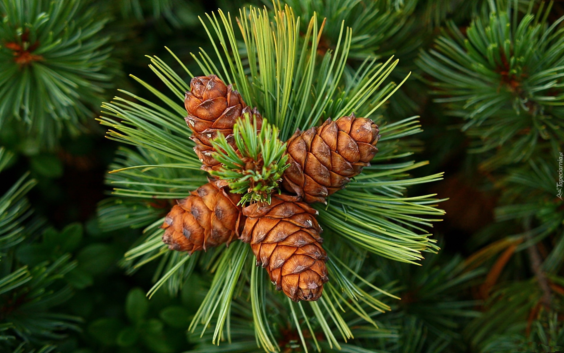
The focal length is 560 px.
the cluster of pine cones distance from viewpoint	12.1 in
depth order the brown pine cone located at column 288, row 246 vs the brown twig located at column 538, row 266 - farther	the brown twig
the brown pine cone located at column 288, row 246 breadth	1.5 in
